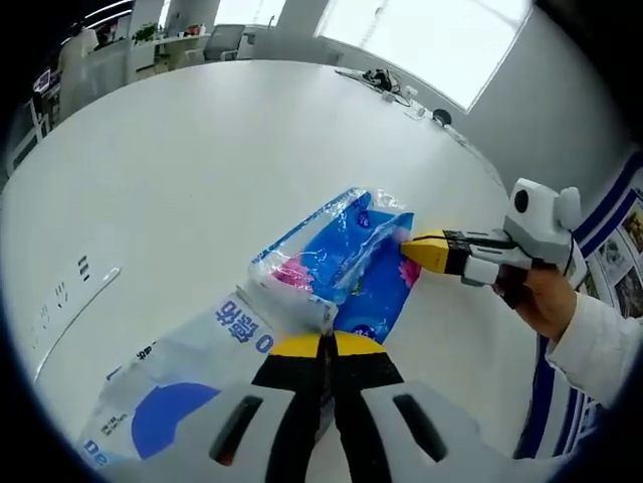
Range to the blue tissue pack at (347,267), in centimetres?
Roughly 13.4 centimetres.
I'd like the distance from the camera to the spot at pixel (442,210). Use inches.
12.5 inches from the camera.
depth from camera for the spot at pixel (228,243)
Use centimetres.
I'd estimate 16.0 centimetres.
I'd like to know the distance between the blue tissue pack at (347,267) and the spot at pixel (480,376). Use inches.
About 8.9 inches, straight-line.
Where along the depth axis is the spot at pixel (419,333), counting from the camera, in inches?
6.8 inches, roughly.
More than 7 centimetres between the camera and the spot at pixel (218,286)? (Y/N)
Y
